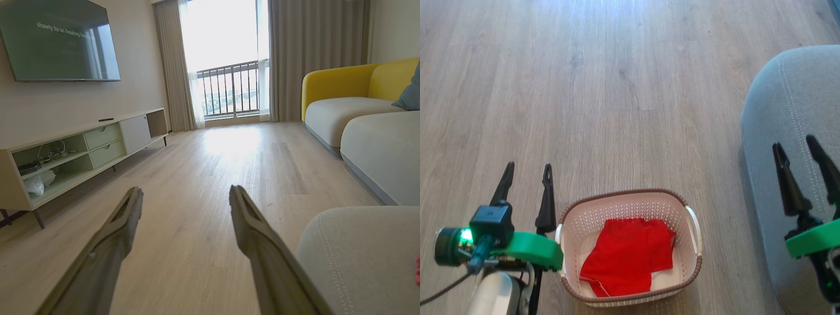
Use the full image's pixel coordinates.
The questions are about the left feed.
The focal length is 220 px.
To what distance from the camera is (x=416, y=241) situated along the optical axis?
0.362 metres

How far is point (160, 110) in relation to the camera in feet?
8.799

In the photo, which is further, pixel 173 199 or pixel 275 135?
pixel 275 135

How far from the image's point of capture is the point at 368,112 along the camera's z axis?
157.3cm

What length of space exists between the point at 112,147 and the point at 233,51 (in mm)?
2709

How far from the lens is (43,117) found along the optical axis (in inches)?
59.53

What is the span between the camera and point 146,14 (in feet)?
10.269

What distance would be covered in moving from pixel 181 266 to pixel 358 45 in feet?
12.207

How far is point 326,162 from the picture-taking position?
5.564 ft

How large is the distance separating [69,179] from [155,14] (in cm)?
310.8

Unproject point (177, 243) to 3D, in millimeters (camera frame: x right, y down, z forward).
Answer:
(-148, 391, 974)

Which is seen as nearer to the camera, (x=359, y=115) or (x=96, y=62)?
(x=359, y=115)

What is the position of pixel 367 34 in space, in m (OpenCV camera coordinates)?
(2.115, -1.649, 3.100)

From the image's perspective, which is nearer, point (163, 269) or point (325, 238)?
point (325, 238)

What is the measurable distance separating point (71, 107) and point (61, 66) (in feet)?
1.125

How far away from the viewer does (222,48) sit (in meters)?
3.589

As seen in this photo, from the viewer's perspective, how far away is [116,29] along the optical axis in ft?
7.954
